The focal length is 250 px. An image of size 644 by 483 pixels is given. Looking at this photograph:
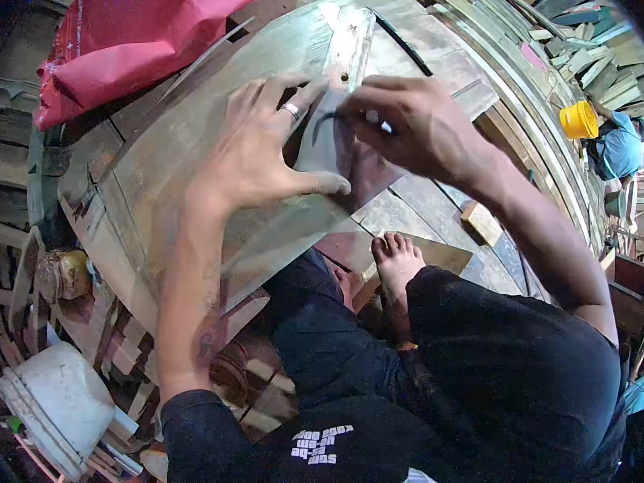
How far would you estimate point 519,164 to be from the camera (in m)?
0.86

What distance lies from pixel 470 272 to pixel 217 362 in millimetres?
842

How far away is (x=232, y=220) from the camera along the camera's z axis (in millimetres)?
259

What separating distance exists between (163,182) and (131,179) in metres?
0.06

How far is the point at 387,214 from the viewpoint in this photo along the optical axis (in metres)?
0.97

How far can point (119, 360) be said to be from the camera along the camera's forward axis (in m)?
0.41

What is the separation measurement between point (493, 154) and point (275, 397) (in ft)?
4.25

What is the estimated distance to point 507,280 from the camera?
1.05 m

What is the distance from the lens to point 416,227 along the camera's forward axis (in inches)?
39.06

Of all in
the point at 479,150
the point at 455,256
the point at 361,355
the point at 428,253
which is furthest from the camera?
the point at 428,253

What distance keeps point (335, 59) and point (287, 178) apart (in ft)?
0.50

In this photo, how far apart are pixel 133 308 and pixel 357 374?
37.3cm

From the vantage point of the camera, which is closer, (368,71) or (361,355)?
(368,71)

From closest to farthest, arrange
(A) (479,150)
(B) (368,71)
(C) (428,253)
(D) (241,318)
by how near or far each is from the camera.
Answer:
(A) (479,150) → (B) (368,71) → (D) (241,318) → (C) (428,253)

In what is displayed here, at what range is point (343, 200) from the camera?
0.28 meters

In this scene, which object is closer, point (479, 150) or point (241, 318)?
point (479, 150)

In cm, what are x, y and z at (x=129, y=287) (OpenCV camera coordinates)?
(-29.1, 6.8, 28.8)

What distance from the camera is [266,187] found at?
0.686 ft

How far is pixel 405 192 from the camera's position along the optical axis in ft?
3.19

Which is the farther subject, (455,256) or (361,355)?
(455,256)

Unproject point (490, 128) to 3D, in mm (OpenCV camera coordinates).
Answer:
(768, -519, 850)

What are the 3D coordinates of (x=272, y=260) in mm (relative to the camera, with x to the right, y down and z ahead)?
(-57, 22, 282)

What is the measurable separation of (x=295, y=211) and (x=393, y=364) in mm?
268
